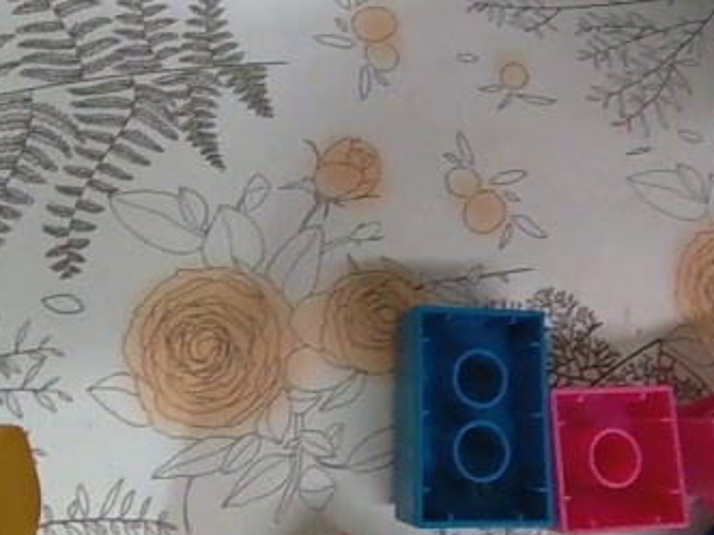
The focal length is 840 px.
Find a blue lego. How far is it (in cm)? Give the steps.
Position in the image: (469, 366)
Edge pixels: (474, 310), (474, 527)
Size in pixels = 527 − 310 = 217 px
Actual size ≈ 4.8 cm
Distance from the camera = focal length × actual size / size in pixels = 840 × 4.8 / 217 = 18.6 cm
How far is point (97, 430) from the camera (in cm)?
19.1
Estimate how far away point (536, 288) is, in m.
0.225
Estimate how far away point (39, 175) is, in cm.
20.6
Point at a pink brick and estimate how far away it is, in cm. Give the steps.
Position in the image: (618, 469)
Edge pixels: (615, 386), (623, 530)
Size in pixels = √((623 − 615)² + (530 − 386)²) = 144 px
Actual size ≈ 3.2 cm
Distance from the camera = focal length × actual size / size in pixels = 840 × 3.2 / 144 = 18.7 cm
